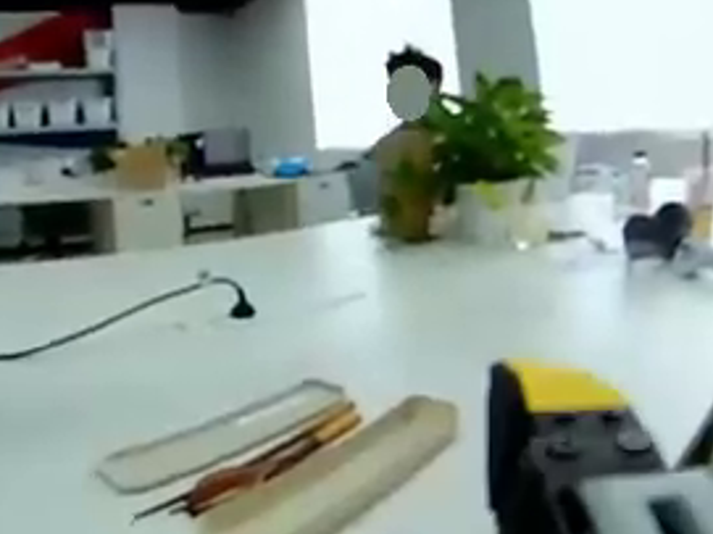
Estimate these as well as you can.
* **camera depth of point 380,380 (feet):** 1.9
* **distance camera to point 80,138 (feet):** 14.7
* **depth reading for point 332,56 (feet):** 13.7
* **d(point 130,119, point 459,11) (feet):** 10.7
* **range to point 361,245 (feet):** 4.1
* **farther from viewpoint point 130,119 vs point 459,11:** point 130,119
